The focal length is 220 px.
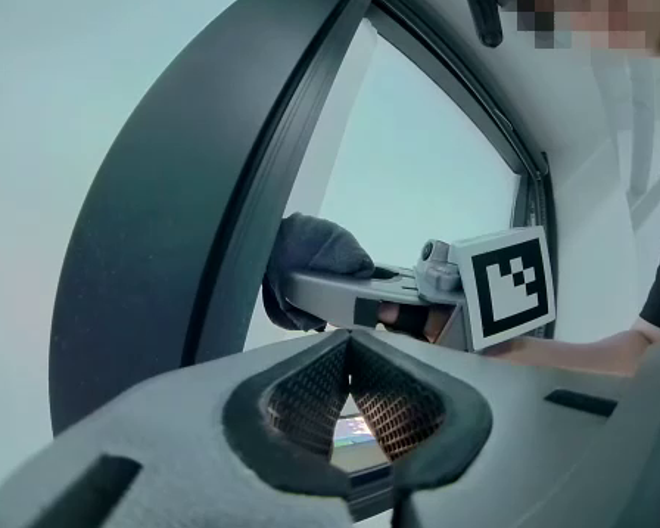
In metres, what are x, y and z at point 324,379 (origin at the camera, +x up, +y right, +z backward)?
(-0.050, -0.003, -0.093)

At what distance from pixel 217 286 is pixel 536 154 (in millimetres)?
880

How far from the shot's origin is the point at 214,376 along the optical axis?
0.072 metres

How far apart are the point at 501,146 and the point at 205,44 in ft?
2.510

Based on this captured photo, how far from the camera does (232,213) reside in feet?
0.431

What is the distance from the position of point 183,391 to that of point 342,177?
1.151ft

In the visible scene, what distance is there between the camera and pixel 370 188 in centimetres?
37.9

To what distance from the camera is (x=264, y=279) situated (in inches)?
6.89

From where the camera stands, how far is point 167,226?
105 mm

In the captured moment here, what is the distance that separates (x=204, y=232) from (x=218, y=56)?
12.2cm

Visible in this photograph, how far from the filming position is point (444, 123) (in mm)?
427

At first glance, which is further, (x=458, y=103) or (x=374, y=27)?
(x=458, y=103)

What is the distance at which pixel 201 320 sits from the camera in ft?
0.418

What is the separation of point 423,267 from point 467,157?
1.653 feet

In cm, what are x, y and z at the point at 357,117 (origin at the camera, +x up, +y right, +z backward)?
(26.1, 4.7, -34.1)

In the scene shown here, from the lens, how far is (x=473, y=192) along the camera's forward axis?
512 mm

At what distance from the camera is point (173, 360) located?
10.9 centimetres

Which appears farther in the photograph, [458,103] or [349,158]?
[458,103]

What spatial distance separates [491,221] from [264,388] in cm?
73.3

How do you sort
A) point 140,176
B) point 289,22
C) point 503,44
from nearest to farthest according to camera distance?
1. point 140,176
2. point 289,22
3. point 503,44

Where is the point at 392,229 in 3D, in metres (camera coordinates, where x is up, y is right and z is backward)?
(0.065, 0.121, -0.416)

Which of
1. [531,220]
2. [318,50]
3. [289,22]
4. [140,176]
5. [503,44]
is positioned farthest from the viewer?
[531,220]

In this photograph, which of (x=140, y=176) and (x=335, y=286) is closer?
(x=140, y=176)
